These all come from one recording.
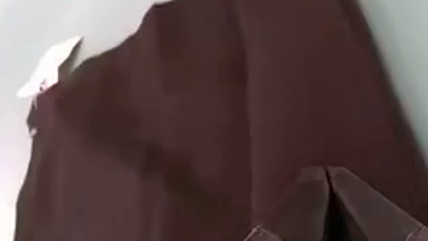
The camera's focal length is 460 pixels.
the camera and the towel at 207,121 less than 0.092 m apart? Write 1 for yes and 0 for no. 0
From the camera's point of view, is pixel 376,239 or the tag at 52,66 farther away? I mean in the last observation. the tag at 52,66
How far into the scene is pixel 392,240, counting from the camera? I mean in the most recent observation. 0.067 m
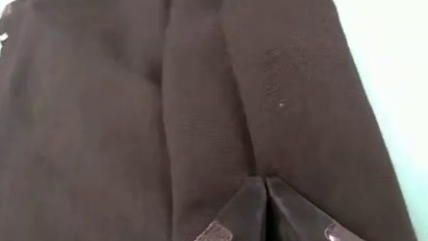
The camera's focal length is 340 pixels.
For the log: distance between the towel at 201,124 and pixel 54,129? 0.087 m
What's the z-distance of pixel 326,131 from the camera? 0.123 m
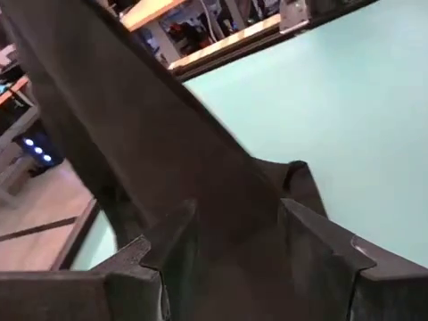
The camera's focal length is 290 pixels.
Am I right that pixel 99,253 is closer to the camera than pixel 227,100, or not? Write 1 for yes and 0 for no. 1
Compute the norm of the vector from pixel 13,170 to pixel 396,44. 4.265 m
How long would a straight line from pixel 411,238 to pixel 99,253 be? 0.336 m
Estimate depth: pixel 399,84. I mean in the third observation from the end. 0.178 m
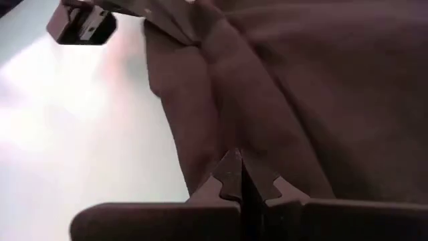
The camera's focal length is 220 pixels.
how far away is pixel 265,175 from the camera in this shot 0.076 m
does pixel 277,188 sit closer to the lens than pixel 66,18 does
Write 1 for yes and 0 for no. 1
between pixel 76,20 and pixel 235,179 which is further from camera pixel 76,20
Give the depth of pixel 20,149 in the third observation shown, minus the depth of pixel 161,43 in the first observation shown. 3.366 m
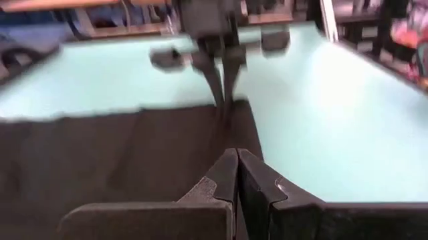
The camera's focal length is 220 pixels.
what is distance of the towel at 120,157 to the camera 0.282 m
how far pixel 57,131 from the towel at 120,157 0.128 m
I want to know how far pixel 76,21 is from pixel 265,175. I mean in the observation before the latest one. 0.250 m
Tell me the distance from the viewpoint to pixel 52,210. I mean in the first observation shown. 0.279 m
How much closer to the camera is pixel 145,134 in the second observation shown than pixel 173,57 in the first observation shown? 0.100 m
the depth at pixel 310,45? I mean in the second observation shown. 0.138 m
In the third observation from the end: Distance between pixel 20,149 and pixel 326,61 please 4.168 m
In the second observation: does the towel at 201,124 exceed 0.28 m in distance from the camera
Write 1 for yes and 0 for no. 0
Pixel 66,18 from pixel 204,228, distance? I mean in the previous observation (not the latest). 0.263 m
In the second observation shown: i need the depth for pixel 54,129 0.183 m
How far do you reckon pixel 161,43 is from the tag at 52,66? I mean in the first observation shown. 0.136 m
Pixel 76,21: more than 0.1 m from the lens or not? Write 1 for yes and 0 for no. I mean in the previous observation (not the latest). 1
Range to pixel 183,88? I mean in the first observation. 0.248 m
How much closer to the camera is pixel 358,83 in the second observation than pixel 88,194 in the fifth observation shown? 0.109 m
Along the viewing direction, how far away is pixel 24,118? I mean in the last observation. 0.354 m
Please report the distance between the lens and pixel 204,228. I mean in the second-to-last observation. 0.036 m
